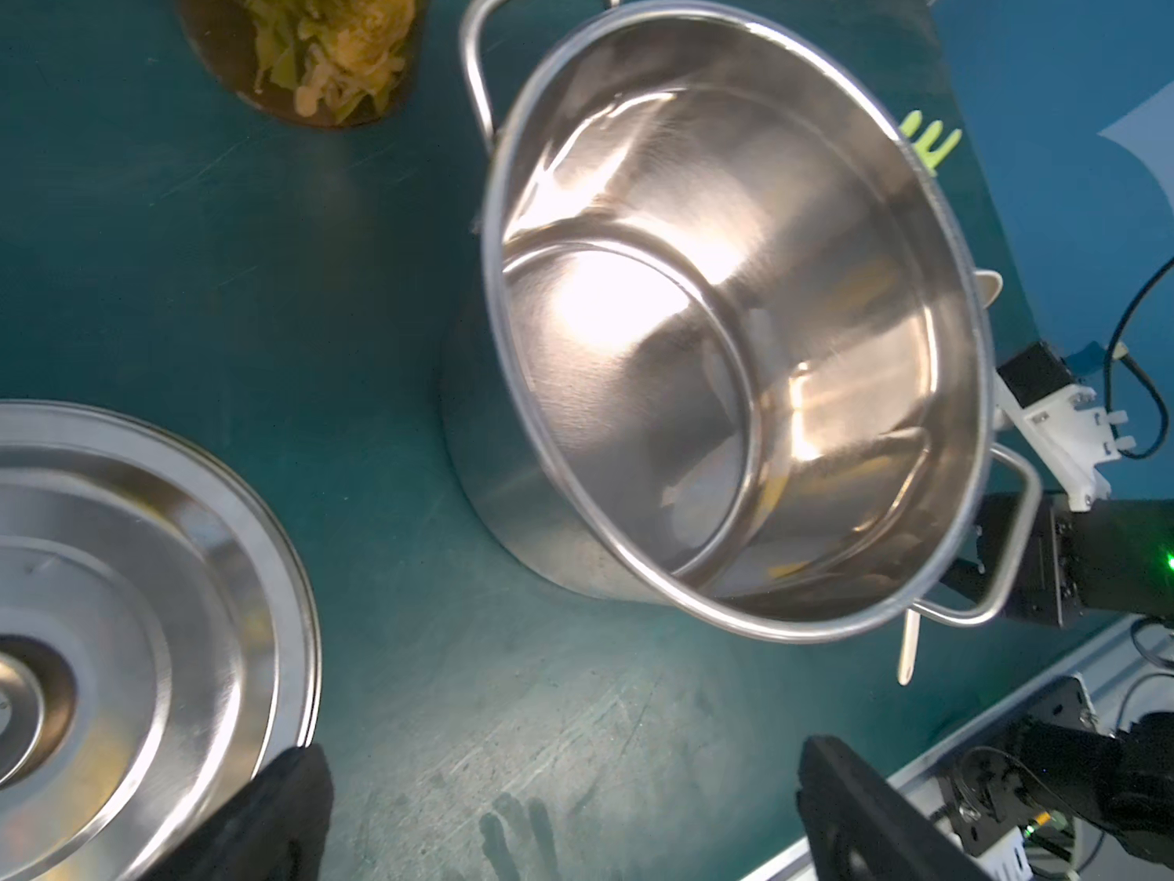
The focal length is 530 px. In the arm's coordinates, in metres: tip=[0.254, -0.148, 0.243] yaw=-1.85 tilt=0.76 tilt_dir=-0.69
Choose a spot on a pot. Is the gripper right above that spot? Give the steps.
Pot: at (718, 395)
Where the gripper would land: (423, 616)
Offset right in the image ≈ 0.211 m
Offset up in the image ≈ 0.144 m
Image right, in the arm's axes = (cos(yaw), sin(yaw)) = (cos(-1.85), sin(-1.85)) = (-0.276, -0.961)
Image up, in the arm's axes = (-sin(yaw), cos(yaw)) = (0.961, -0.276)
Move = offset right * image right + offset up * image up = 0.211 * (-0.276, -0.961) + 0.144 * (0.961, -0.276) = (0.080, -0.243) m
Goal = tip + move = (0.254, -0.148) + (0.080, -0.243) = (0.334, -0.391) m
Distance to move = sqrt(0.080^2 + (-0.243)^2) = 0.256 m
Lined up (within 0.02 m)? 0.256 >= 0.02, so no
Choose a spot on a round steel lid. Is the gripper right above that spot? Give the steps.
Round steel lid: at (70, 624)
Where the gripper would land: (423, 616)
Offset right in the image ≈ -0.157 m
Offset up in the image ≈ 0.003 m
Image right, in the arm's axes = (cos(yaw), sin(yaw)) = (cos(-1.85), sin(-1.85)) = (-0.276, -0.961)
Image up, in the arm's axes = (-sin(yaw), cos(yaw)) = (0.961, -0.276)
Move = offset right * image right + offset up * image up = -0.157 * (-0.276, -0.961) + 0.003 * (0.961, -0.276) = (0.046, 0.150) m
Goal = tip + move = (0.254, -0.148) + (0.046, 0.150) = (0.300, 0.002) m
Distance to move = sqrt(0.046^2 + 0.150^2) = 0.157 m
Lined up (within 0.02 m)? 0.157 >= 0.02, so no
